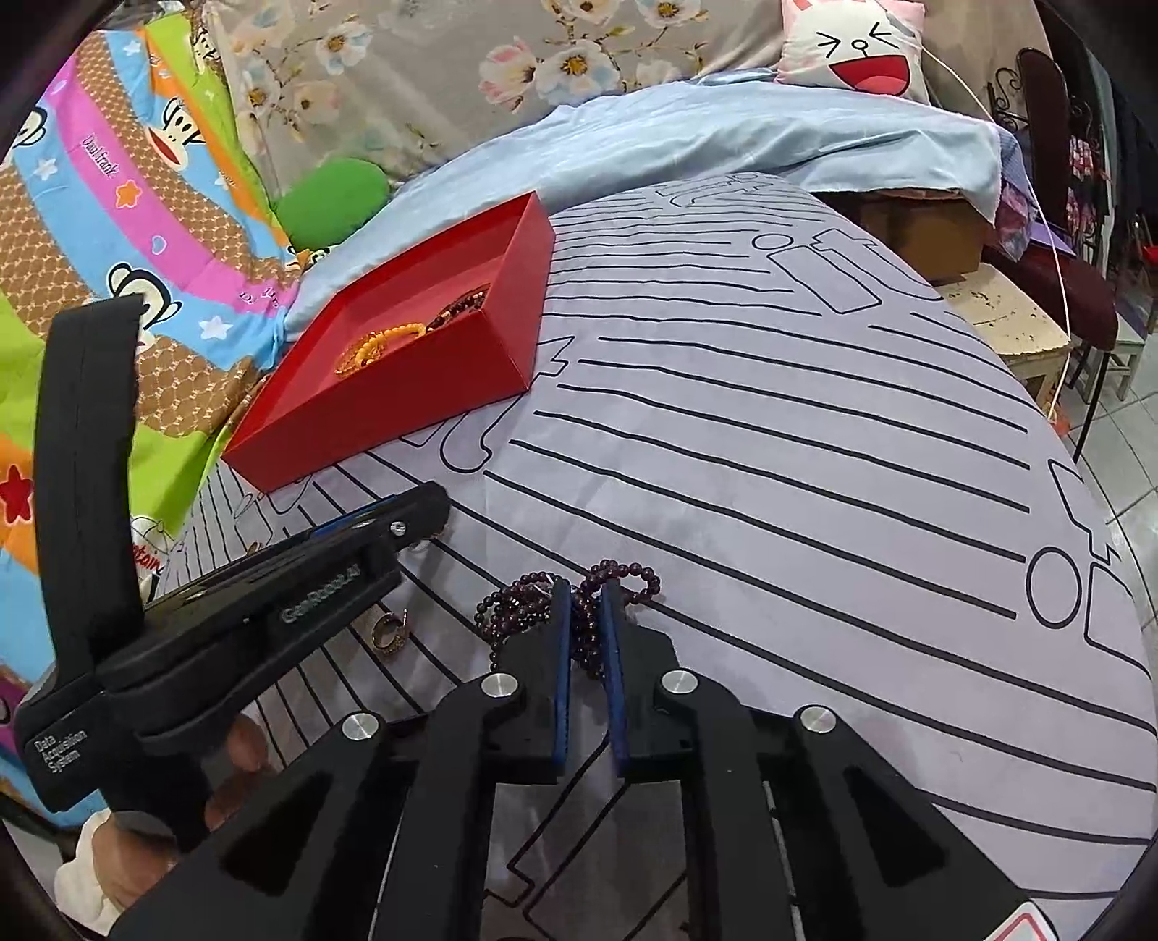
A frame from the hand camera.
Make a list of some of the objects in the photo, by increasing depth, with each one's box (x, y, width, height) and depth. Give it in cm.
1. brown bead bracelet: [474, 560, 187, 118], 14.1 cm
2. gold ring: [371, 609, 38, 50], 16.2 cm
3. red box: [223, 193, 331, 300], 22.5 cm
4. green cushion: [276, 157, 114, 94], 88.8 cm

